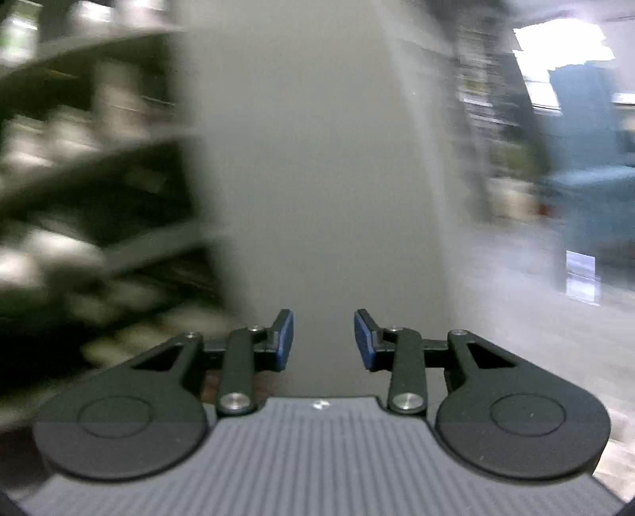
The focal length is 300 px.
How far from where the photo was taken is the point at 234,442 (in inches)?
1.85

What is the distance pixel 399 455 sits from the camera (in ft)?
0.143

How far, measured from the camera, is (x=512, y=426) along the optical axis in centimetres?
4.3

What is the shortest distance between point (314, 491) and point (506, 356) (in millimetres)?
64

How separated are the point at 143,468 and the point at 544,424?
0.078 m

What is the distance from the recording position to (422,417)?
0.178 feet

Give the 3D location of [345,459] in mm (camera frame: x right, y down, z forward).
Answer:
(4, 35, 44)

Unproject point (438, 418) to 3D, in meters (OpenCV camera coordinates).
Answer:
(0.023, 0.032, 0.051)

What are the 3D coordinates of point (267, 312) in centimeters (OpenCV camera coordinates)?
(-9.4, 8.7, 48.2)

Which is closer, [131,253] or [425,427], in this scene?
[425,427]

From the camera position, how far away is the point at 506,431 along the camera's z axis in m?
0.043

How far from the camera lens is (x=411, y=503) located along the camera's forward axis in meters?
0.034

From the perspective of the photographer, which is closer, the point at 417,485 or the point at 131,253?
the point at 417,485

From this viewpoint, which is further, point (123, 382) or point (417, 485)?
point (123, 382)

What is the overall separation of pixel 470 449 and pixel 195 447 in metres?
0.051

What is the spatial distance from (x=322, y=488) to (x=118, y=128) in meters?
0.562

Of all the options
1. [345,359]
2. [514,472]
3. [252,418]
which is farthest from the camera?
[345,359]

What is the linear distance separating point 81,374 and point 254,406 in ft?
1.715

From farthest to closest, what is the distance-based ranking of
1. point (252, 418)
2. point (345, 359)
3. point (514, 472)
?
point (345, 359), point (252, 418), point (514, 472)

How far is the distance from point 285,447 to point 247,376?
26mm

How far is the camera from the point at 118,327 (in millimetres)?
400

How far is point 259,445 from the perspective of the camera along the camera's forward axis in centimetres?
4.7

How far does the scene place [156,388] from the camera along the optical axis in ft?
0.190
